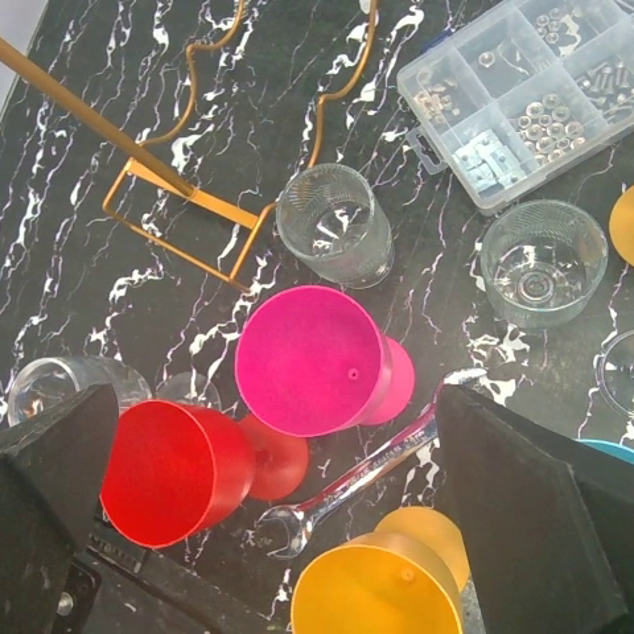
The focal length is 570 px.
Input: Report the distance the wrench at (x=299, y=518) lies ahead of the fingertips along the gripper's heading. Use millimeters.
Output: 96
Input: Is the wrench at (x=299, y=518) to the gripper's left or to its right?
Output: right
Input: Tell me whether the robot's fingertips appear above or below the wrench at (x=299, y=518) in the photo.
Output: above
